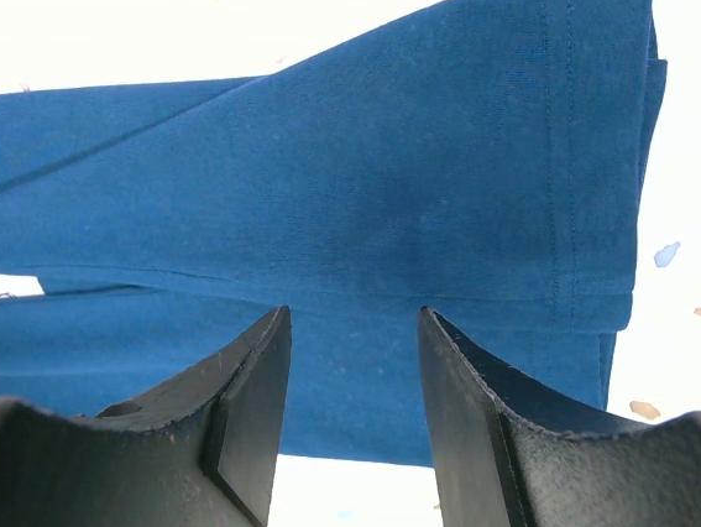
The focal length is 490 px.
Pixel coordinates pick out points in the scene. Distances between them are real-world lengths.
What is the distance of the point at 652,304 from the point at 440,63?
0.12m

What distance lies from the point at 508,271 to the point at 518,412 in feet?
0.36

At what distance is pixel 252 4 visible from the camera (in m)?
0.16

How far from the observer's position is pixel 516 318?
183 millimetres

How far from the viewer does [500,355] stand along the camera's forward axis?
195mm

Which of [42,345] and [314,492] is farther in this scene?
[314,492]

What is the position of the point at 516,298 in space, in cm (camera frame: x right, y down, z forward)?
(6.1, 1.3, 17.8)

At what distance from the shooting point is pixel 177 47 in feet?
0.58

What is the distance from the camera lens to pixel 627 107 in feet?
0.46

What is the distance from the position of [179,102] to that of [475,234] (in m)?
0.12

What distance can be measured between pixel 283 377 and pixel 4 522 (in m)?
0.10

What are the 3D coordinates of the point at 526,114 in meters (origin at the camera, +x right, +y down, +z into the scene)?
(0.055, -0.046, 0.150)

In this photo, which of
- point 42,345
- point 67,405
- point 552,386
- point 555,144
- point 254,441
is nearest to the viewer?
point 254,441

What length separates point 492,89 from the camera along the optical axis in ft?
0.49

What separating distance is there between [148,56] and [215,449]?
0.525 feet

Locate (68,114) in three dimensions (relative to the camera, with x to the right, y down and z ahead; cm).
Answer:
(-11.1, -5.9, 19.1)

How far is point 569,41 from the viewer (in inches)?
5.36

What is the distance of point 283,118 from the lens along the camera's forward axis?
169 millimetres

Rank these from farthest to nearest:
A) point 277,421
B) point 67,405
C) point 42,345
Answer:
1. point 67,405
2. point 42,345
3. point 277,421

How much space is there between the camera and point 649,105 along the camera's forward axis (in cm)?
14.4

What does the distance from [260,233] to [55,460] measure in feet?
0.52

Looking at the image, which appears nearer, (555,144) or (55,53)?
(555,144)

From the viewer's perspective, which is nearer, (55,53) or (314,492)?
(55,53)
